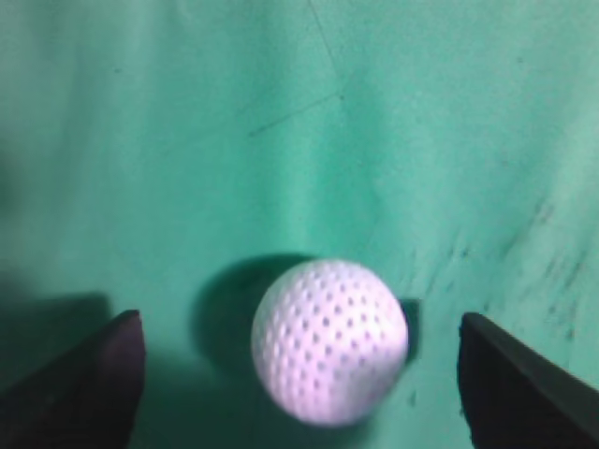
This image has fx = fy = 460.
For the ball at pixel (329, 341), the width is 39 millimeters.
